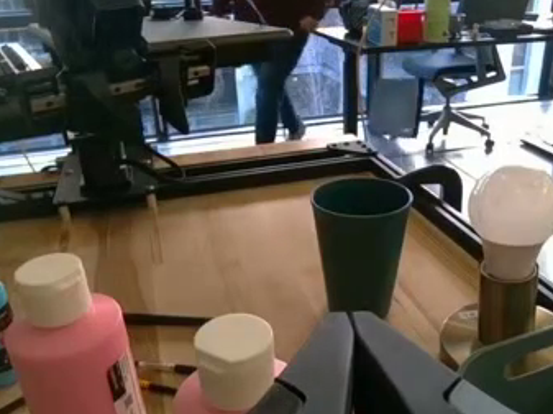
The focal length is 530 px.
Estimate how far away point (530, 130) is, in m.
3.612
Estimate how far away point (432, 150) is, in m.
3.380
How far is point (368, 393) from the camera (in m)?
0.085
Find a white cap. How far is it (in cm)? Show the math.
Location: (233, 337)
Edges: (233, 314), (233, 409)
Size in the image = 409 - 314 = 95 px
Real size ≈ 3.1 cm
Depth = focal length × real size / size in the image = 530 × 3.1 / 95 = 17.3 cm
